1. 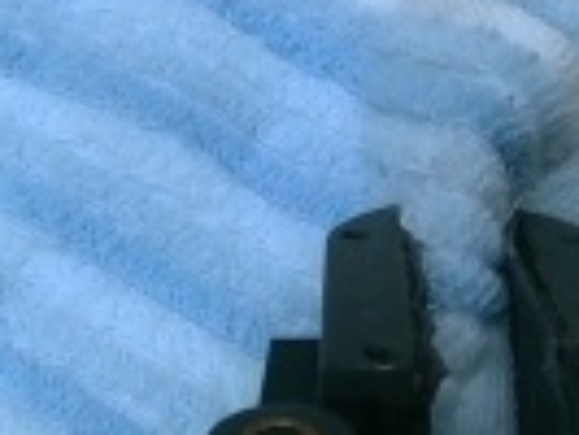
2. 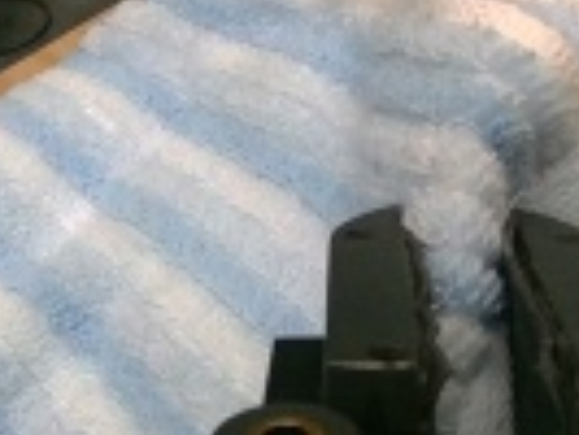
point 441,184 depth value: 10.5 cm
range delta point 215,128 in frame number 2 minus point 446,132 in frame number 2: 3.1 cm
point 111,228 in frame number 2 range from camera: 12.7 cm
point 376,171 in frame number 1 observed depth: 9.3 cm
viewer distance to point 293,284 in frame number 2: 11.4 cm
